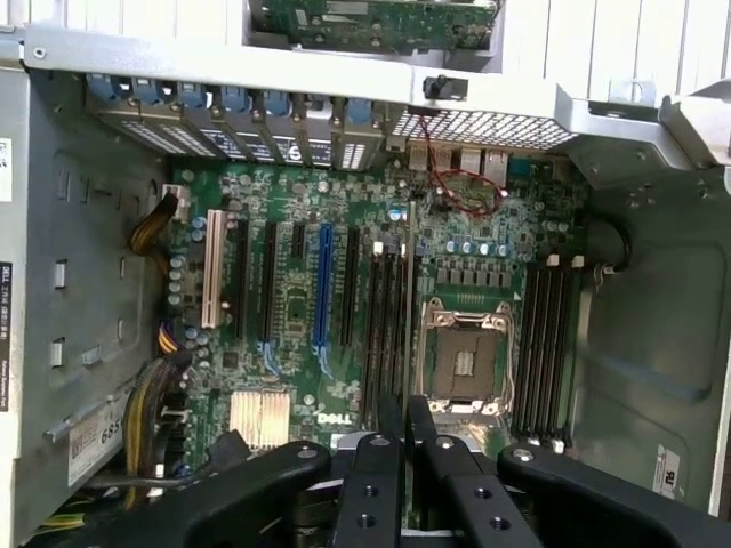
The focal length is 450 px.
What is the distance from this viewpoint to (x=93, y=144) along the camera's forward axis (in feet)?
0.773

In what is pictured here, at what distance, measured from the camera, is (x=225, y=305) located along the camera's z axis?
0.331m

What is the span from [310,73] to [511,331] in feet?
0.845

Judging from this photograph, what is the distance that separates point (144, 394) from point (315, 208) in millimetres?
173

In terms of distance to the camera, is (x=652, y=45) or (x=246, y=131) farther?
(x=652, y=45)

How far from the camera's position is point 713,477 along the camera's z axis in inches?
9.20

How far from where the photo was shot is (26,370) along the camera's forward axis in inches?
7.75

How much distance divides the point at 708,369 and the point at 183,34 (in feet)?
1.368

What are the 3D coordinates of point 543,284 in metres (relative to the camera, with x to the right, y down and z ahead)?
(0.143, 0.004, 0.360)

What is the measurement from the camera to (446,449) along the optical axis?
0.344 ft

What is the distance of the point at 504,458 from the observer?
9.9 centimetres

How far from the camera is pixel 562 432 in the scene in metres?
0.370

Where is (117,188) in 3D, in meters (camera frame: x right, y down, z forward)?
(-0.148, -0.054, 0.268)

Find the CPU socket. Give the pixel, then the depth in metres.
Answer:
(464,354), 0.359 metres

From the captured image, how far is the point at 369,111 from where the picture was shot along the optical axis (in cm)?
22.0

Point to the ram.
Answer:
(410, 297)

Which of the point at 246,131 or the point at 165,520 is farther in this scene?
the point at 246,131

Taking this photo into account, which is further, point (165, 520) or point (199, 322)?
point (199, 322)

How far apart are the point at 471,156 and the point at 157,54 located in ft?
0.698
